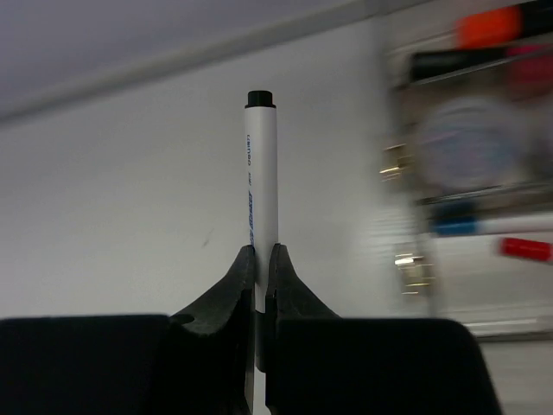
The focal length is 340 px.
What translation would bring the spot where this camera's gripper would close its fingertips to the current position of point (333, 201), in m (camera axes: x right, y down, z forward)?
(0.051, -0.027, 0.134)

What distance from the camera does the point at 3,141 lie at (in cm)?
46.8

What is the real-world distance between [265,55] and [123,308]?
0.288 m

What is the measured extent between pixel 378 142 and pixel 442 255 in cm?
10.2

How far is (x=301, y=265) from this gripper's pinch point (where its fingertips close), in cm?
13.6

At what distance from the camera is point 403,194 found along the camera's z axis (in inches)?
10.40

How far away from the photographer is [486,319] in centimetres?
22.7

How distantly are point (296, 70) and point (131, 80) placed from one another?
220 millimetres

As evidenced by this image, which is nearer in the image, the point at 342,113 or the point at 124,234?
the point at 342,113

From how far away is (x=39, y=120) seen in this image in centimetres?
45.4

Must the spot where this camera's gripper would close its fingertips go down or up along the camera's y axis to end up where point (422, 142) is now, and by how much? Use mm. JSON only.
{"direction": "up", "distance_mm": 61}

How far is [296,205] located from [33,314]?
1.052 feet

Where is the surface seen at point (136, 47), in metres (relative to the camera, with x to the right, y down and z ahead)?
(-0.166, -0.190, 0.395)

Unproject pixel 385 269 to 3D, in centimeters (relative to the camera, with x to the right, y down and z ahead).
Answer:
(8.1, 4.5, 25.7)

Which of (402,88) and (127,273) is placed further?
(127,273)

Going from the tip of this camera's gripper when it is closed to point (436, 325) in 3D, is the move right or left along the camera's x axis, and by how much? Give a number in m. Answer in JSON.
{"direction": "right", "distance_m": 0.021}

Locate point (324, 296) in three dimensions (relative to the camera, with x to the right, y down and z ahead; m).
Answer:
(0.036, 0.068, 0.268)

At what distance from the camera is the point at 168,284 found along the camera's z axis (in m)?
0.321

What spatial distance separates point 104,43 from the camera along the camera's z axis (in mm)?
387

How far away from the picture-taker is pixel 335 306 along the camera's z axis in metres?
0.264

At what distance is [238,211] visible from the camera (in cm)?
31.2

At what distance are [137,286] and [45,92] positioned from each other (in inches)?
13.06

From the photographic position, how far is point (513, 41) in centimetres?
24.4

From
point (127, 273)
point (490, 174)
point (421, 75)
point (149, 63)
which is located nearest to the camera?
point (490, 174)

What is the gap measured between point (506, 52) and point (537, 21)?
3.1 centimetres

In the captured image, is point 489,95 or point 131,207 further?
point 131,207

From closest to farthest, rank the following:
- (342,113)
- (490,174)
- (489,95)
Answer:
(490,174) → (489,95) → (342,113)
